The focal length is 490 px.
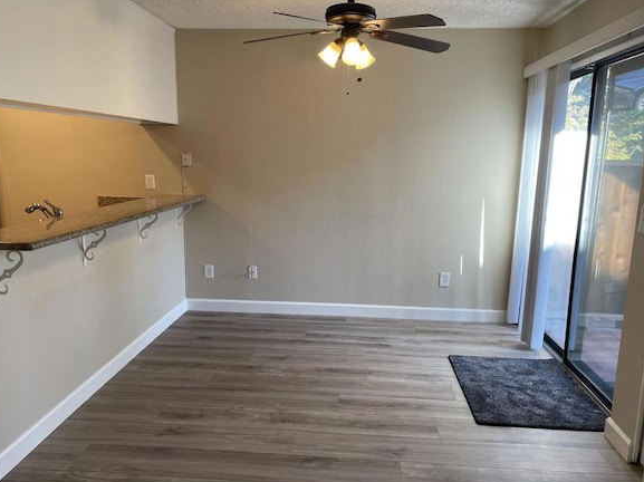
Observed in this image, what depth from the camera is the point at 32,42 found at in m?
2.37

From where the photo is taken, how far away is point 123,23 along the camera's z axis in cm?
330

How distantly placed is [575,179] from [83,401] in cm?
354

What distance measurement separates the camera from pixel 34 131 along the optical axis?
4.04 metres

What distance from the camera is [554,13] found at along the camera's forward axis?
3.50 meters

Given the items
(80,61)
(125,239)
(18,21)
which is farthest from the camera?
(125,239)

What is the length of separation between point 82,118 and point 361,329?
2.92m

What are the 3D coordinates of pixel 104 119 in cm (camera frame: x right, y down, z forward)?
(-181, -100, 409)

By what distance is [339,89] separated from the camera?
413 centimetres

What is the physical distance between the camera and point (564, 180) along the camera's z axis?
3.60 meters

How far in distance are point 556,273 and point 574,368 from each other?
0.74m

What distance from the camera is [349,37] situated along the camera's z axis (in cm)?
256

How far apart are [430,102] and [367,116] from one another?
53 centimetres

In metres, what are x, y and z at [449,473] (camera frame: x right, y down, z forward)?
(0.60, 1.09, 2.28)

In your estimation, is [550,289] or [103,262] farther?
[550,289]

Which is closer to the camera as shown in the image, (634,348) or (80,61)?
(634,348)

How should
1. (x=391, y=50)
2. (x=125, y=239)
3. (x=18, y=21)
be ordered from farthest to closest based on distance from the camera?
(x=391, y=50) → (x=125, y=239) → (x=18, y=21)

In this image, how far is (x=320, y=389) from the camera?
3.07 metres

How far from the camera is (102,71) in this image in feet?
9.96

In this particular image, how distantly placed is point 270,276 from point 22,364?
2.35m

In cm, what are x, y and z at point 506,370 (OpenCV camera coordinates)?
(127, 89, 335)

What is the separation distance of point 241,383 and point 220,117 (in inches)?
90.0

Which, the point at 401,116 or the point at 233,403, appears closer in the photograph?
the point at 233,403
